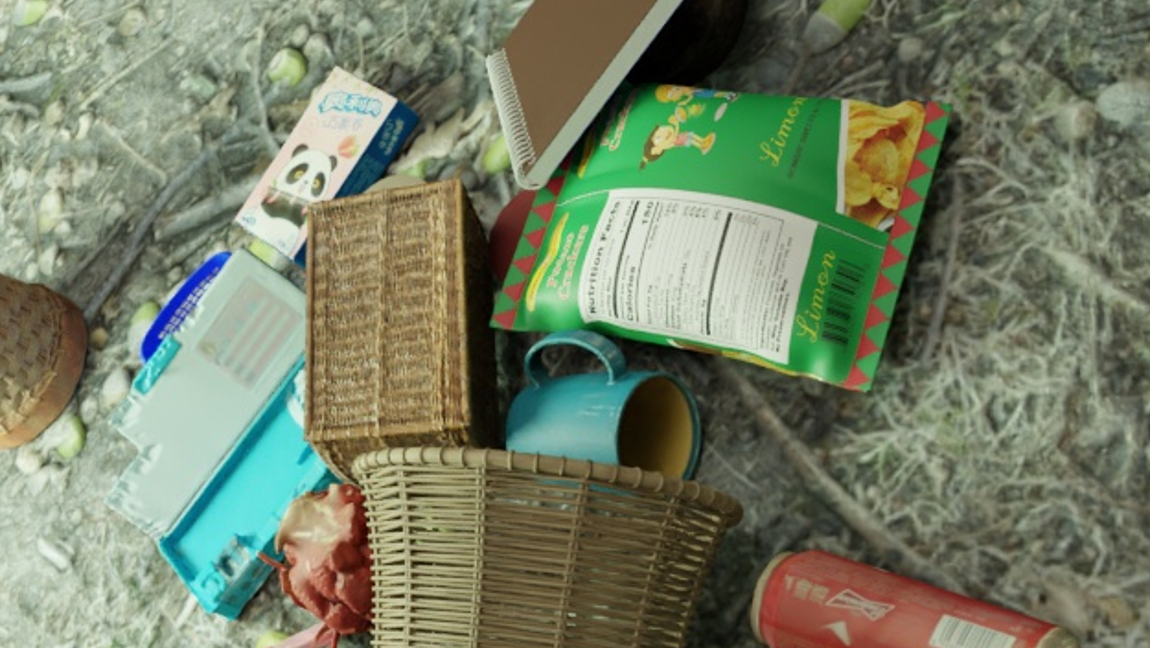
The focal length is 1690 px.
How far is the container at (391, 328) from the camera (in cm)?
115.3
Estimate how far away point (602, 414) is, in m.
1.028
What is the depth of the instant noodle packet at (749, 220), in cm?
106.9
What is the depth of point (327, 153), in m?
1.341
